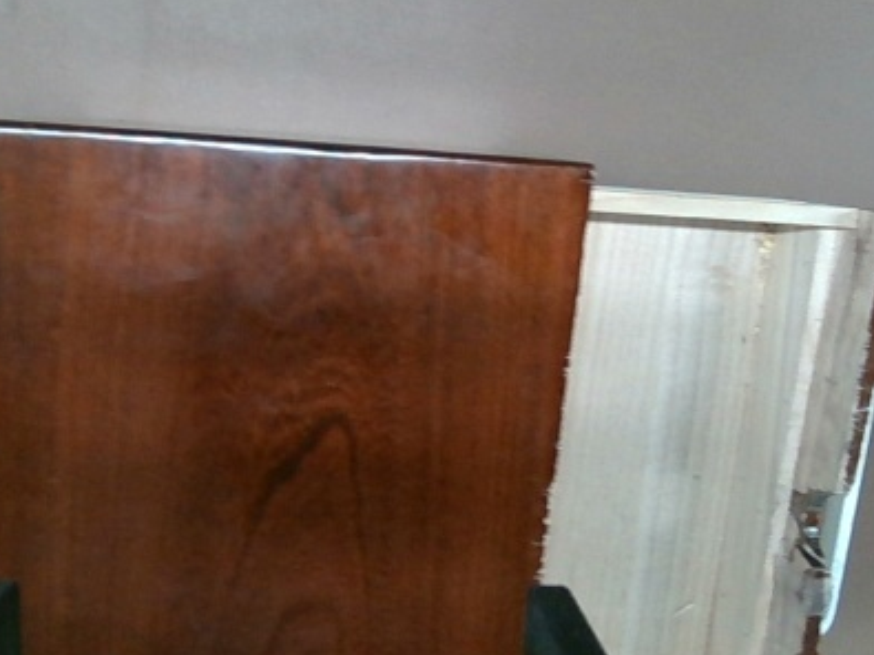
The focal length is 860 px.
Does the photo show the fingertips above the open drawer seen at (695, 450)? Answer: no
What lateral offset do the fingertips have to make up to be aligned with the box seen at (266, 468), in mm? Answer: left: 16 mm
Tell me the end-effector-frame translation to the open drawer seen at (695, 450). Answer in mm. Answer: right: 217 mm, down: 61 mm and forward: 312 mm
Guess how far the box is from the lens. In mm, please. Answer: 370 mm
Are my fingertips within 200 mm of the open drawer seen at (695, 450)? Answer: no
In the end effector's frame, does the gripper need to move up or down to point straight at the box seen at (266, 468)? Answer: down
